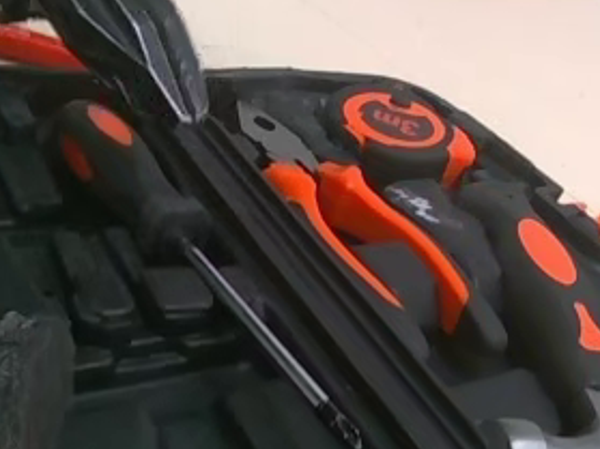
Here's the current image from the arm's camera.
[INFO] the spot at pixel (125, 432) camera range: 195 millimetres
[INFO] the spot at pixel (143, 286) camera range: 231 millimetres
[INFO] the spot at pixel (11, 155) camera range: 267 millimetres
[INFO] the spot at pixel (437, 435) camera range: 205 millimetres
